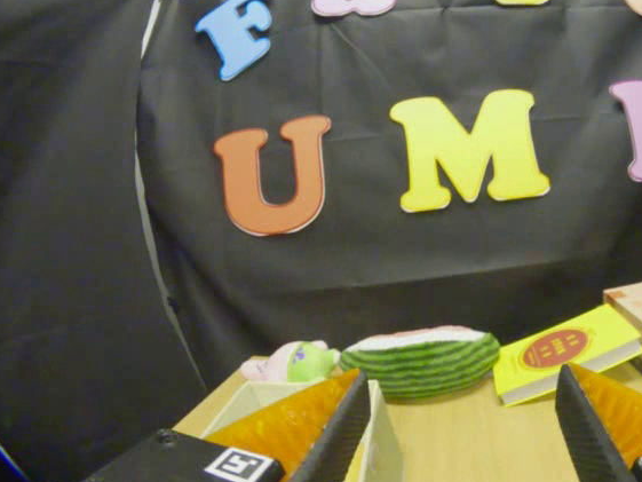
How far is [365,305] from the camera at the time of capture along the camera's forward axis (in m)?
0.94

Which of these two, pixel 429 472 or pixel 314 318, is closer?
pixel 429 472

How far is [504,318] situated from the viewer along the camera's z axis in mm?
842

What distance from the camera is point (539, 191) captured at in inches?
31.34

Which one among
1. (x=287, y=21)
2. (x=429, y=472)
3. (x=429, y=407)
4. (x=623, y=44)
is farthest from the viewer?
(x=287, y=21)

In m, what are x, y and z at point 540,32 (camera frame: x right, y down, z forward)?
(0.540, -0.682, 0.757)

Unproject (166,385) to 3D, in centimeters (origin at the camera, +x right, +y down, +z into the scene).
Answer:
(-49.8, 45.9, 97.0)

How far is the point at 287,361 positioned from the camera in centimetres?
68.3

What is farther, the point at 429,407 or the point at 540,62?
the point at 540,62

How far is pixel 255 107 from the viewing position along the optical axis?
3.433ft

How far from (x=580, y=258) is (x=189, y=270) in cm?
111.1

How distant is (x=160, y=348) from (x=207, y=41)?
1.10 m

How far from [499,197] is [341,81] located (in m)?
0.56

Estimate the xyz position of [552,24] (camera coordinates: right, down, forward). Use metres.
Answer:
(0.574, -0.721, 0.741)

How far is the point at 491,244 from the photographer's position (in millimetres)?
840

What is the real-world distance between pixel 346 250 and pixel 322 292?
14.2 cm

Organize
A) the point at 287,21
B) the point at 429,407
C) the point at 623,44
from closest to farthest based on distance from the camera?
the point at 429,407
the point at 623,44
the point at 287,21

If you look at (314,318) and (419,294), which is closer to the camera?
(419,294)

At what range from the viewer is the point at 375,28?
0.91m

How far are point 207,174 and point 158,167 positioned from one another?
0.19m

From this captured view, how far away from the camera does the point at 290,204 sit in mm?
997

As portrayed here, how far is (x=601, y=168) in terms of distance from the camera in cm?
72.8

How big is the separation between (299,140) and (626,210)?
0.90 m
